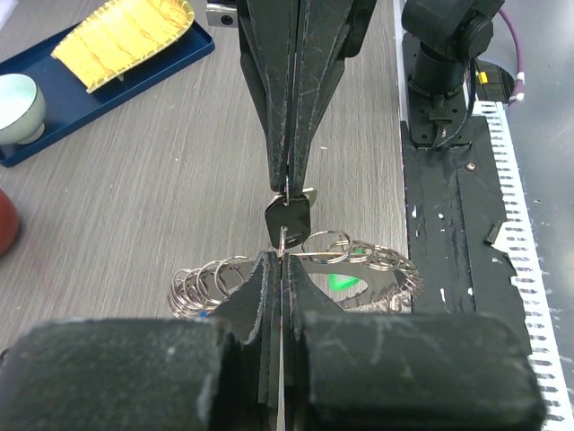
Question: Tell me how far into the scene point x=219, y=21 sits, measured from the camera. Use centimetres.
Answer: 17.0

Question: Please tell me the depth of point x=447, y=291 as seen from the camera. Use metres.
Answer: 0.351

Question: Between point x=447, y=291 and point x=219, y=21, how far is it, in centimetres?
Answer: 31.4

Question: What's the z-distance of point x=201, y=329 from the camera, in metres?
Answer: 0.034

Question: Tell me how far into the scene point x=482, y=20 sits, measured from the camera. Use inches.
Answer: 13.1

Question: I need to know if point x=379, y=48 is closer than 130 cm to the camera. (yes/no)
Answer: Yes.

